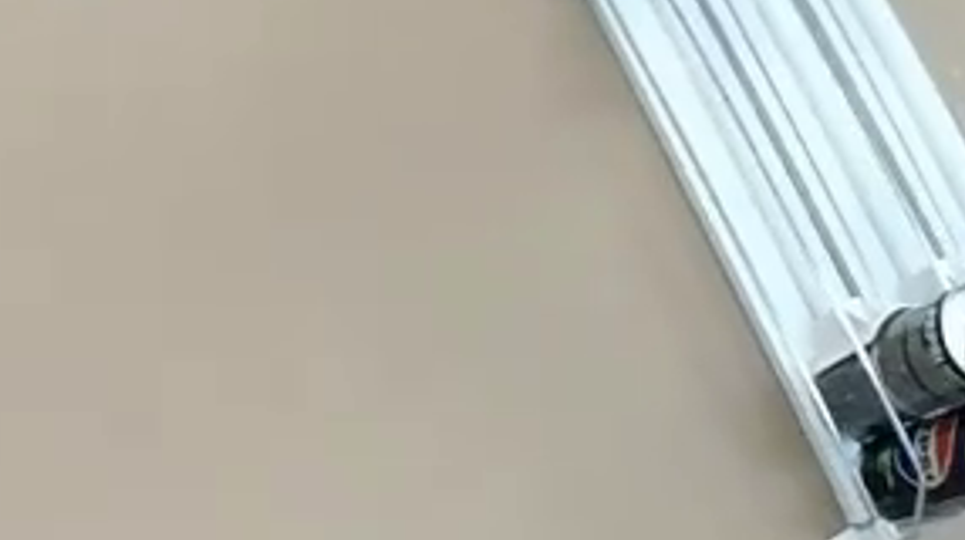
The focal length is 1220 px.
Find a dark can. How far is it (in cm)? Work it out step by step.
Position in the image: (943, 352)
Edges: (903, 308), (942, 412)
Span in pixels = sqrt((942 - 903)^2 + (412 - 308)^2) = 111 px
True span: about 5.4 cm
Depth = focal length * true span / span in pixels = 1220 * 5.4 / 111 = 59.4 cm
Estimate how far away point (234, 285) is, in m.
0.553
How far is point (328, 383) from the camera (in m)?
0.555
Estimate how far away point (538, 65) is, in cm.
66.1
